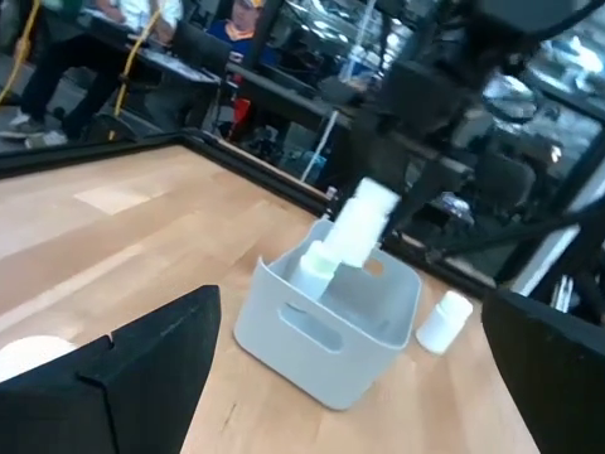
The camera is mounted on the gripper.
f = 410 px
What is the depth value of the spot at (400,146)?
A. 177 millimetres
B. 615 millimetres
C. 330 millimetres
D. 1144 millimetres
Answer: C
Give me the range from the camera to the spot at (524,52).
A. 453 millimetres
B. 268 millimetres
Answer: B
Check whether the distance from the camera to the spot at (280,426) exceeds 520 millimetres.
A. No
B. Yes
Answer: A
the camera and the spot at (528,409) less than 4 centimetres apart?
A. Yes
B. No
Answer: B
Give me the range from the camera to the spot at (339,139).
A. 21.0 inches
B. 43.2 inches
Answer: B
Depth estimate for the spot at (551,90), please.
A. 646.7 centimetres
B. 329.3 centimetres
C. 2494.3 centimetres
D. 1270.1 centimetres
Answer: B
